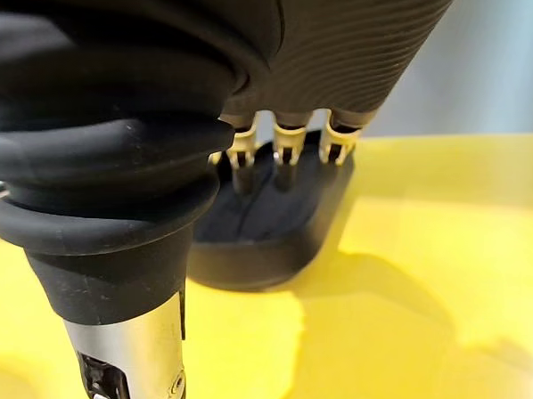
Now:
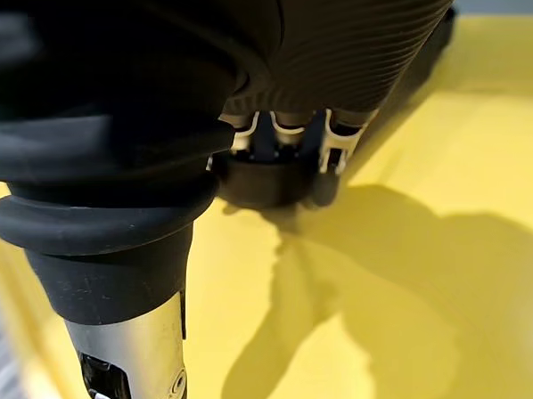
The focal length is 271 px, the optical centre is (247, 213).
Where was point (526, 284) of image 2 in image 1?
[430, 331]
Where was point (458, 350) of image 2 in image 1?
[386, 394]
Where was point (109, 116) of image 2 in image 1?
on the gripper
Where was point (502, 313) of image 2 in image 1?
[415, 357]
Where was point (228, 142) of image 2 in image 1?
on the gripper
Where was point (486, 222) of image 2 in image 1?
[395, 286]
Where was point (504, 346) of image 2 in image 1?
[421, 385]
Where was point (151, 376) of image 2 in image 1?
on the gripper
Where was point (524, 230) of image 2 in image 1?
[423, 289]
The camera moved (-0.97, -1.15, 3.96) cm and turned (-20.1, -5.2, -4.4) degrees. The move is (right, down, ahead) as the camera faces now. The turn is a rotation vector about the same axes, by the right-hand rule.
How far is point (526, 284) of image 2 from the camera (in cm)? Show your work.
Same point in image 1: (430, 331)
Lens distortion: small
With the camera's turn undone = (430, 331) rotated by (20.1, 5.2, 4.4) degrees = (443, 247)
Disparity in x = 443 - 526 = -83 px
Pixels from centre = 443 - 247 = 196 px
Depth = (focal length × move right - pixels from centre × move ahead) / disparity = (271 × (-0.97) - 196 × 3.96) / (-83) = (-262.87 - 776.16) / (-83) = -1039.03 / (-83) = 12.5 cm
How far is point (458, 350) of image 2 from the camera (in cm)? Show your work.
Same point in image 1: (386, 394)
Lens distortion: small
With the camera's turn undone = (386, 394) rotated by (20.1, 5.2, 4.4) degrees = (384, 293)
Disparity in x = 384 - 458 = -74 px
Pixels from centre = 384 - 247 = 137 px
Depth = (focal length × move right - pixels from centre × move ahead) / disparity = (271 × (-0.97) - 137 × 3.96) / (-74) = (-262.87 - 542.52) / (-74) = -805.39 / (-74) = 10.9 cm
